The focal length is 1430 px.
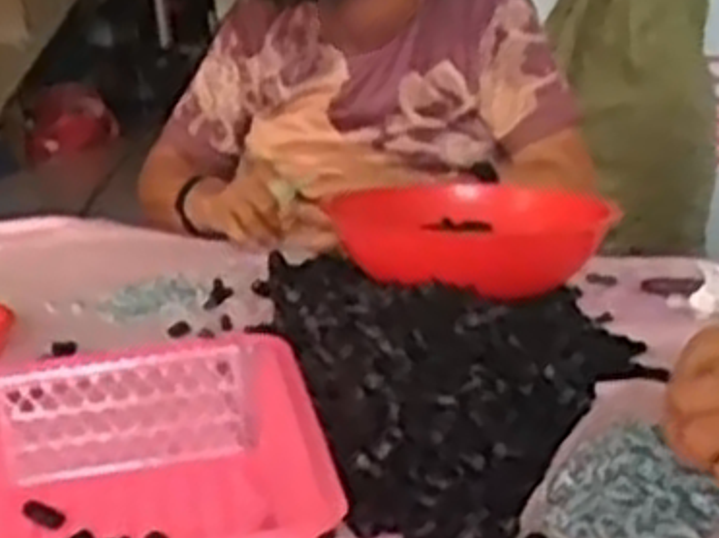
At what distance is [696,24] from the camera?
83.74 inches

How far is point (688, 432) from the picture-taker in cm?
70.8

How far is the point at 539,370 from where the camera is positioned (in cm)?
93.4

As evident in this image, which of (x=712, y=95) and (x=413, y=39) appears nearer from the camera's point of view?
(x=413, y=39)

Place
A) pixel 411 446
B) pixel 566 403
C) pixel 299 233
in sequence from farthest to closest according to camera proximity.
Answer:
pixel 299 233
pixel 566 403
pixel 411 446

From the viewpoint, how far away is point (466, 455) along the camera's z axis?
31.56 inches

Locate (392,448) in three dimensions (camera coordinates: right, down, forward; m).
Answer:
(0.019, 0.102, 0.808)

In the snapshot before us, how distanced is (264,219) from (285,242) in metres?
0.057

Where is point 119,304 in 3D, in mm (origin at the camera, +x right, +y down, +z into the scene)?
(-205, 31, 1228)

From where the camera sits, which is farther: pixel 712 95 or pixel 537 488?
pixel 712 95

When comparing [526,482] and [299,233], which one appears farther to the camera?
[299,233]

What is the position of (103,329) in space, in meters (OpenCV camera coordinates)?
(-0.208, 0.050, 1.169)

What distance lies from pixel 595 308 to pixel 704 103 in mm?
1180

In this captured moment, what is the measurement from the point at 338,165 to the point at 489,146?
0.505 ft

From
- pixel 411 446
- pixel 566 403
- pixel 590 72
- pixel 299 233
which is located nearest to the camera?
pixel 411 446

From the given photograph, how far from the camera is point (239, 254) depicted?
1345 mm

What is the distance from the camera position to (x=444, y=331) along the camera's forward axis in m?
0.933

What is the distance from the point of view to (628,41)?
205.1cm

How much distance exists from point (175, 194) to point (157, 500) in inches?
27.88

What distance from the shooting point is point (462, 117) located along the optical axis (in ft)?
4.704

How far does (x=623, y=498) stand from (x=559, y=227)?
0.403 metres

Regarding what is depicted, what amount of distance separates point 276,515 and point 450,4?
2.501 feet

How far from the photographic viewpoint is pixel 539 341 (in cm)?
98.3
